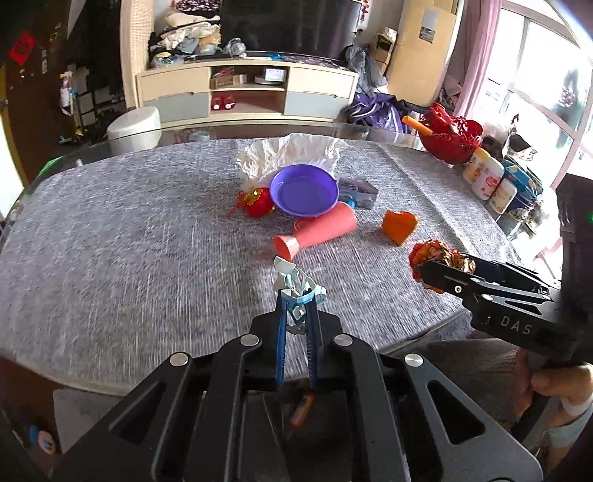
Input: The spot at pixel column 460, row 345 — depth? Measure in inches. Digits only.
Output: 15.9
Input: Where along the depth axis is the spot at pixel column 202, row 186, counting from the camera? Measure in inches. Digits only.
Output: 11.5
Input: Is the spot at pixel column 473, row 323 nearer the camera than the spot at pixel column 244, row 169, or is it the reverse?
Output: spot at pixel column 473, row 323
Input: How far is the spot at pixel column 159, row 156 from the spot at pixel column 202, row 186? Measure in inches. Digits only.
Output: 5.7
